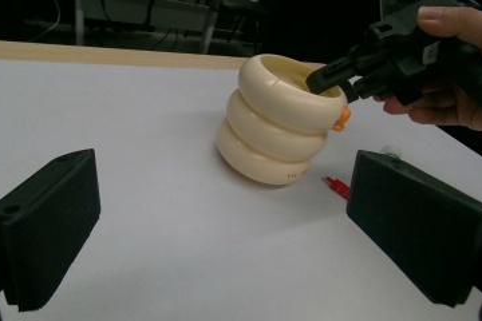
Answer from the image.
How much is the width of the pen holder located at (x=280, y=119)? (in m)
0.095 m
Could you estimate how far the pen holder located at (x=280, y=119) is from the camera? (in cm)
23.7 cm
